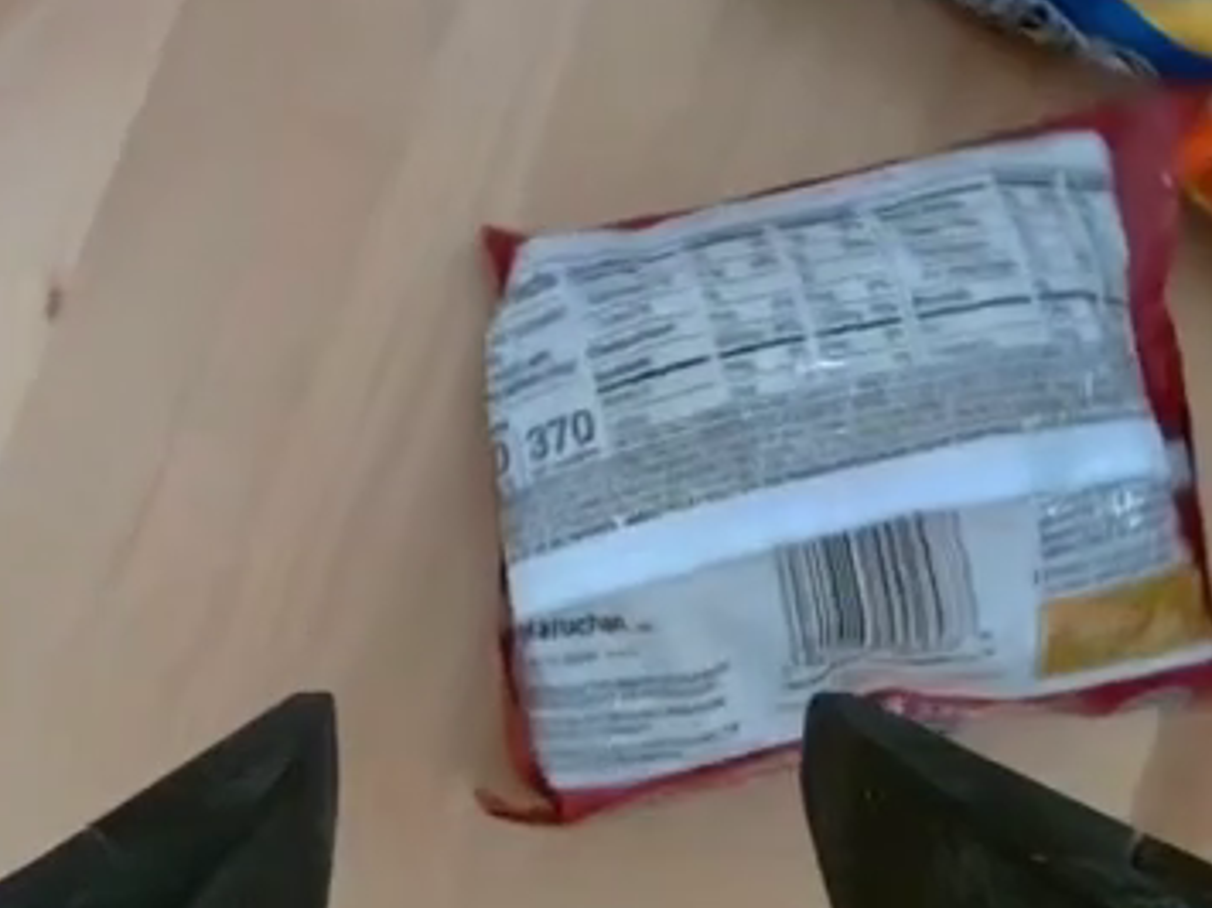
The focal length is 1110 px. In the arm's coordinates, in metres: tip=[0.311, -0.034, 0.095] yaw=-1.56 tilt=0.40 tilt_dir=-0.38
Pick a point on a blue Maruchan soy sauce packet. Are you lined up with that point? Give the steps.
Blue Maruchan soy sauce packet: pixel (1193, 11)
Spot straight below the gripper: (455, 680)
Error right in the image: about 0.125 m
Error up in the image: about 0.118 m
Image right, in the arm's axes = (cos(yaw), sin(yaw)) = (cos(-1.56), sin(-1.56)) = (0.011, -1.000)
Image up, in the arm's axes = (-sin(yaw), cos(yaw)) = (1.000, 0.011)
Move = error right * image right + error up * image up = 0.125 * (0.011, -1.000) + 0.118 * (1.000, 0.011) = (0.119, -0.124) m
Goal = tip + move = (0.311, -0.034) + (0.119, -0.124) = (0.430, -0.158) m
Distance to move = sqrt(0.119^2 + (-0.124)^2) = 0.172 m
Lined up (within 0.02 m)? 0.172 >= 0.02, so no
